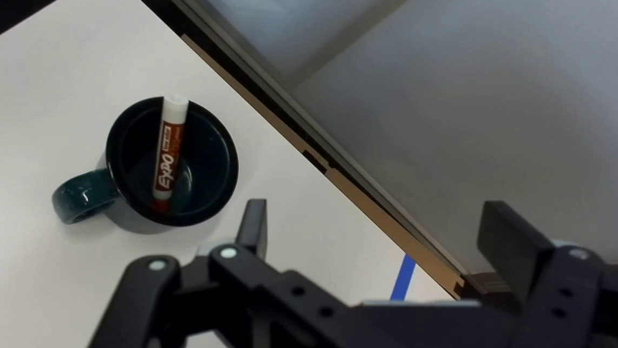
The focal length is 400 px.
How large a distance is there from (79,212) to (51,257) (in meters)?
0.064

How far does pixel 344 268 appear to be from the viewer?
48.4cm

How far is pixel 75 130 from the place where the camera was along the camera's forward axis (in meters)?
0.350

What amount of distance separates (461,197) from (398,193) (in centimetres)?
22.8

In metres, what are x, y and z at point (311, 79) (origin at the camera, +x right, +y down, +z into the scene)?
(0.008, -0.311, 1.303)

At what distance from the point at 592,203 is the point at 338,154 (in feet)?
2.636

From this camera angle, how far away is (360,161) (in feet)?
4.897

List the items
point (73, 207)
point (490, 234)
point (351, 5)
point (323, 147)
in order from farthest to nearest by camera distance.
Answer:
point (323, 147) > point (351, 5) > point (73, 207) > point (490, 234)

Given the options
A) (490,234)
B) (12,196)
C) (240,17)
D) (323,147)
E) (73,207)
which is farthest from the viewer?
(323,147)

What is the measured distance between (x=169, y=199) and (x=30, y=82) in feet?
0.517

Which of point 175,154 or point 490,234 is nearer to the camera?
point 490,234

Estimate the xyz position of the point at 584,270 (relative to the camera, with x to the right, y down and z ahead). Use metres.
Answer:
(0.074, 0.026, 0.109)

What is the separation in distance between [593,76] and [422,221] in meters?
0.816

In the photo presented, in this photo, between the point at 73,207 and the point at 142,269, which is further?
the point at 73,207

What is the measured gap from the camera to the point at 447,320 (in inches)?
3.63

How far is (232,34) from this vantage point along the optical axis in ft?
4.256

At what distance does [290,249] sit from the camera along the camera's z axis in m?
0.446

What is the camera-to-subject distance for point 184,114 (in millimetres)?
306

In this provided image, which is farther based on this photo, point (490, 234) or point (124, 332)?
point (490, 234)

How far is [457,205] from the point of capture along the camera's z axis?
1449 millimetres

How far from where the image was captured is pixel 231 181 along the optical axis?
329 mm

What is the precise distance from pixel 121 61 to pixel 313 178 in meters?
0.248

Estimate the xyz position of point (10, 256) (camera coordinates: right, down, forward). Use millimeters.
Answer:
(-230, 64, 300)
